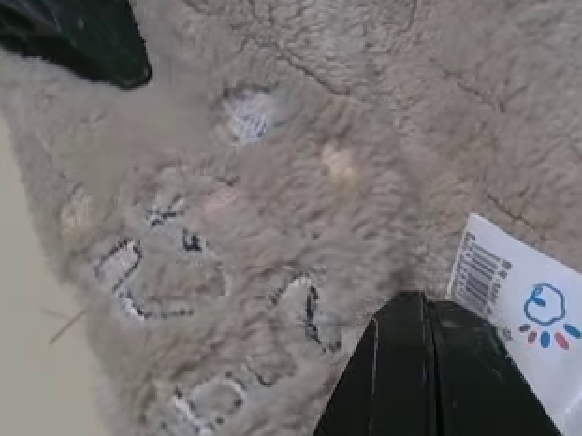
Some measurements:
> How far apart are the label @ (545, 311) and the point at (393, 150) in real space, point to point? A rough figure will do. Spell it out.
Four centimetres
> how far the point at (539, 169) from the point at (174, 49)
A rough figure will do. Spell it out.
Eight centimetres
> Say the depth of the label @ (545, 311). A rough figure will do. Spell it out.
Eleven centimetres
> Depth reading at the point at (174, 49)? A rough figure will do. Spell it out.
Sixteen centimetres
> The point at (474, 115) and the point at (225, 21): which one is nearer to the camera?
The point at (474, 115)
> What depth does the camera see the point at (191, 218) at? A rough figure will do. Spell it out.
Thirteen centimetres
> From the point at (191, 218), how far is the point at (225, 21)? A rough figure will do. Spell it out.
Five centimetres
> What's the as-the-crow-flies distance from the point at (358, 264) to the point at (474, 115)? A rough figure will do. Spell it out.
Four centimetres
